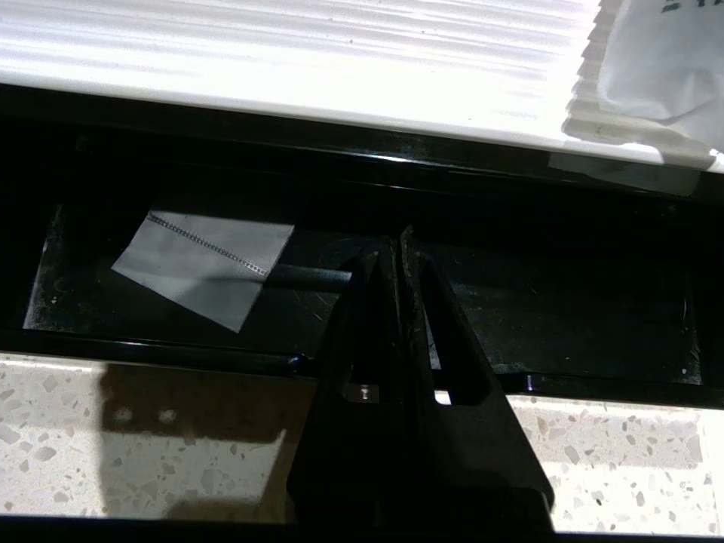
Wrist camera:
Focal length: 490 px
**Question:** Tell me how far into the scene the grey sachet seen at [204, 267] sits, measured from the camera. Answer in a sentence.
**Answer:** The camera is separated from the grey sachet seen at [204, 267] by 14.6 centimeters.

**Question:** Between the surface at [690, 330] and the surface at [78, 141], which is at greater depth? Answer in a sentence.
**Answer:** For the surface at [690, 330] versus the surface at [78, 141], the deeper object is the surface at [690, 330].

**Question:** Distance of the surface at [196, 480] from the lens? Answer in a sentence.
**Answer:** The camera depth at the surface at [196, 480] is 13.4 centimeters.

